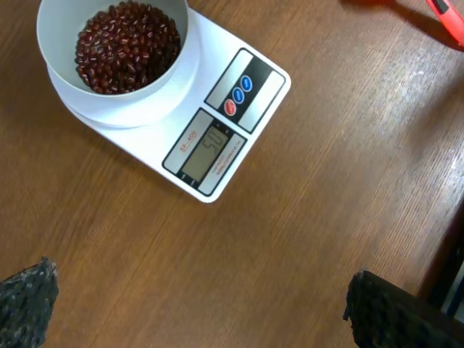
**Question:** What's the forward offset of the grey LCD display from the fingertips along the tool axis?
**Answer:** 8.2 inches.

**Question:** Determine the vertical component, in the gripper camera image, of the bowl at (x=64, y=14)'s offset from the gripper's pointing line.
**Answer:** 3.1 inches up.

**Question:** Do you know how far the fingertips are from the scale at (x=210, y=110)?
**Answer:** 9.0 inches.

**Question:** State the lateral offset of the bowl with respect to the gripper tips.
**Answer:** 4.9 inches to the left.

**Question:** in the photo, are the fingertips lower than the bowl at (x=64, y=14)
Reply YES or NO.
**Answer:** YES.

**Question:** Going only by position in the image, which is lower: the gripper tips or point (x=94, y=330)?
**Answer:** Point (x=94, y=330).

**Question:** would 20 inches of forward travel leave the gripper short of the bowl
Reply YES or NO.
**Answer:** NO.

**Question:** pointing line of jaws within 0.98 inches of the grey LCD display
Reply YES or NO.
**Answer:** NO.

